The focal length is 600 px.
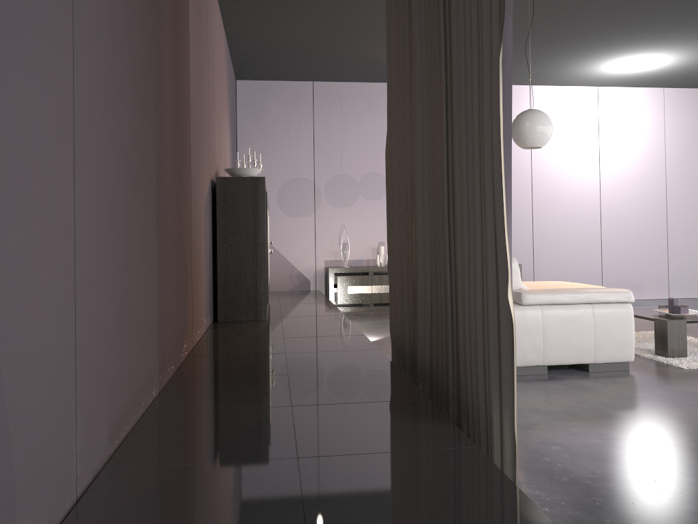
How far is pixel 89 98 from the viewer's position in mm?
1505

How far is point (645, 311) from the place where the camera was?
493 cm

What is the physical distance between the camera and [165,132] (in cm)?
259

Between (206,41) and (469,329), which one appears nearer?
(469,329)

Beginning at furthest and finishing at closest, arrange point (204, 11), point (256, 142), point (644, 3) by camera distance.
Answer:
point (256, 142), point (644, 3), point (204, 11)

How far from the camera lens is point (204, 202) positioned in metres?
4.05

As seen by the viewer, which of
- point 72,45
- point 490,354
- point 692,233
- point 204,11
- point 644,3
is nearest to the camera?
point 72,45

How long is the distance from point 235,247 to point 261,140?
11.9 feet

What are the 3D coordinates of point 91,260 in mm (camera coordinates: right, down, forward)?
(-641, 72, 1504)

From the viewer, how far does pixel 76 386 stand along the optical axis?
1.38 metres

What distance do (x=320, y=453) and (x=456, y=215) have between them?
1067 millimetres

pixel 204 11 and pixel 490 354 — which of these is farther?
pixel 204 11

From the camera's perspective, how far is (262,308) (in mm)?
4520

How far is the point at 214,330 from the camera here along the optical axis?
401cm

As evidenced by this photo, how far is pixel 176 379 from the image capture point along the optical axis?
257 cm

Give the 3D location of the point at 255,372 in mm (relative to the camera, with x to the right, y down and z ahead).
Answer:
(-416, 624, 2680)

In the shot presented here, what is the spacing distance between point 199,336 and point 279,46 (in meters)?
3.91

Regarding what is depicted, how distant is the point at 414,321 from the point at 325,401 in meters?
1.02

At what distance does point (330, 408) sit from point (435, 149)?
1207 mm

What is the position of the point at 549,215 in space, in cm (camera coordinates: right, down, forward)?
(277, -23, 835)

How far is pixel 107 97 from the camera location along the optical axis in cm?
167

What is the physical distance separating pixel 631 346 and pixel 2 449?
3835mm
